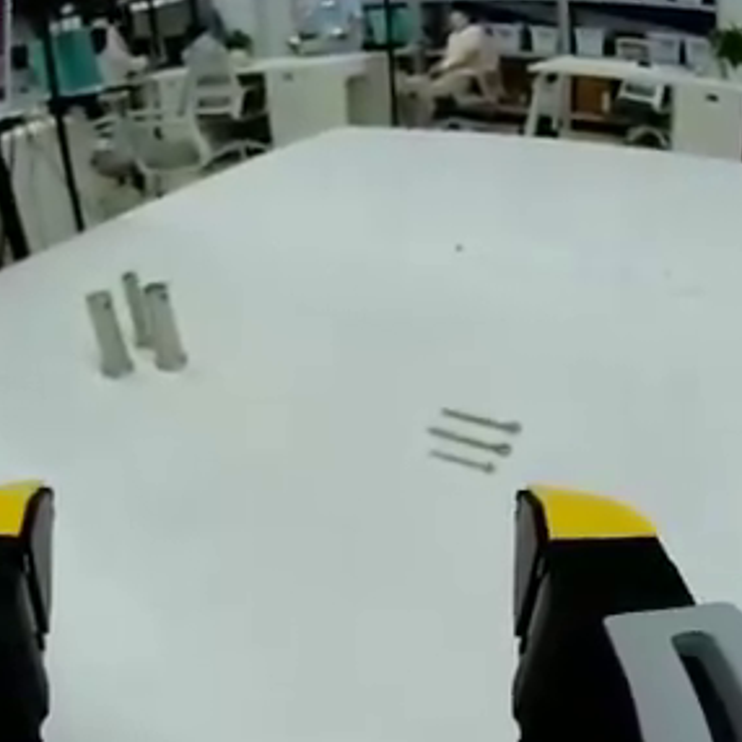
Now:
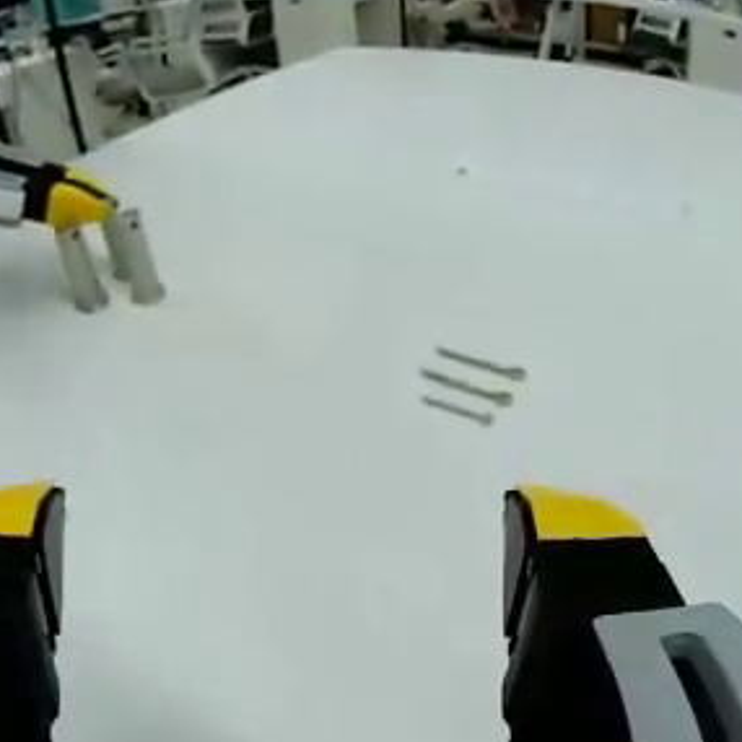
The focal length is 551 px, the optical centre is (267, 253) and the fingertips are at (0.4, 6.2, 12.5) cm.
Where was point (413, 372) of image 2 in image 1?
[421, 430]
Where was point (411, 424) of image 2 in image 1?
[417, 477]
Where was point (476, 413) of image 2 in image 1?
[478, 463]
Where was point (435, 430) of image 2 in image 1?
[440, 481]
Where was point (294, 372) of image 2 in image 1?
[311, 432]
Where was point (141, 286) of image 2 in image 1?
[165, 354]
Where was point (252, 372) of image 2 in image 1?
[273, 431]
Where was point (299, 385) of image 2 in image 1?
[317, 443]
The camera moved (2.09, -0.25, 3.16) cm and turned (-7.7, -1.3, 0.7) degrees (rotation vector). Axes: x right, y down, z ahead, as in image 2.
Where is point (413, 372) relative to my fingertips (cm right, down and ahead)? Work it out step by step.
Same point in image 1: (421, 430)
Lens distortion: too large to triangulate
Depth by eye ≈ 28.4 cm
Right of the camera ≈ 7.9 cm
Down from the camera ≈ 6.4 cm
Offset = (right, down, depth) − fingertips = (7.9, 6.4, 28.4) − (0.4, 6.2, 12.5) = (7.5, 0.2, 15.9) cm
Between the fingers? no
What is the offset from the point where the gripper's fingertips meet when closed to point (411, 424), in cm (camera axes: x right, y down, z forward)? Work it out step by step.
Same point in image 1: (417, 477)
Lens distortion: too large to triangulate
Depth by eye ≈ 25.3 cm
Right of the camera ≈ 7.0 cm
Down from the camera ≈ 8.3 cm
Offset = (right, down, depth) − fingertips = (7.0, 8.3, 25.3) − (0.4, 6.2, 12.5) = (6.6, 2.1, 12.8) cm
Between the fingers? no
